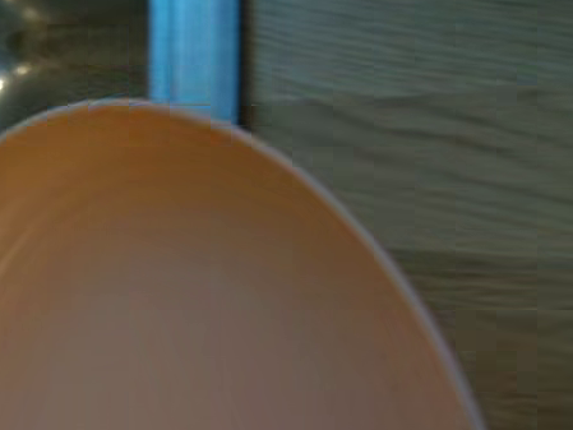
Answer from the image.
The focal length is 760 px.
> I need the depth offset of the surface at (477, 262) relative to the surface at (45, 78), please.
-11.2 cm.
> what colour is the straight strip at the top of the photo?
the strip is blue.
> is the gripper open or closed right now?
i can't tell, since no gripper fingers or jaws are clearly visible.
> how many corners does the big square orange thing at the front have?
it's not square, its edge is curved
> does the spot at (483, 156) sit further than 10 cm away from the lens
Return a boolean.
True
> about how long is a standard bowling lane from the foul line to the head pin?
it's about 60 feet, or a bit over 18 metres.
